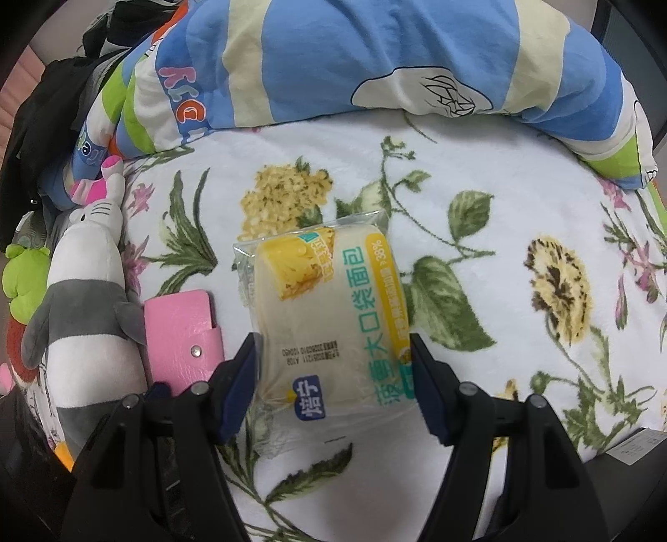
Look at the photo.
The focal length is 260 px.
1. does pixel (464, 232) sit further than 4 inches away from the lens
Write 1 for yes and 0 for no.
1
2. Pixel (446, 197) or pixel (231, 115), which one's closer?
pixel (446, 197)
3. Estimate the camera's range to pixel (394, 346). (Unit: inches)
I'd say 4.3 inches.
4. distance camera pixel (158, 333)
(Unit: inches)
Pixel (158, 333) sits about 6.9 inches away.
5. Which is the far one, pixel (262, 483) or pixel (222, 91)?
Pixel (222, 91) is more distant.
